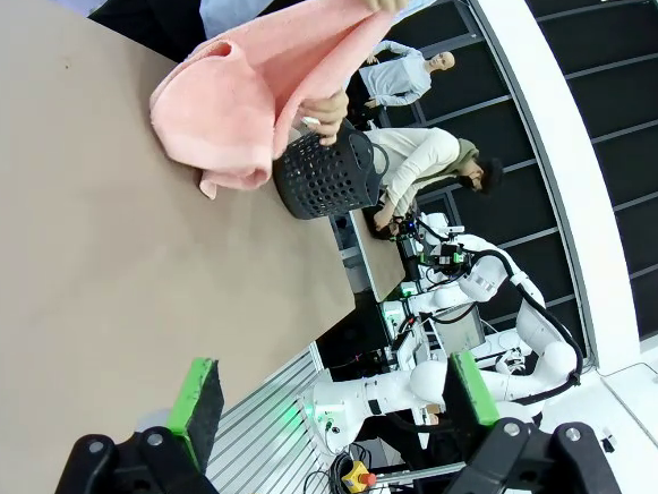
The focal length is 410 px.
- How much distance separates the camera from the surface at (36, 315) (inches)? Round it.
- 12 inches
- Which has the larger depth value, the basket at (316, 178) or the towel at (240, 98)?
- The basket
- Say which is nearer to the lens: the surface at (638, 295) or the surface at (168, 247).
- The surface at (168, 247)
- From the camera's point of view, which is nearer: the surface at (54, 238) or the surface at (127, 179)?
- The surface at (54, 238)
- Compute the depth of the surface at (107, 113) in camera coordinates. Measure in inches. Round it.
- 19 inches
- Depth reading at the surface at (40, 18) (inches)? Round it.
- 14 inches
- Roughly how far is the basket at (316, 178) from the surface at (127, 179) in the actual scene (inches)? Round it.
- 20 inches
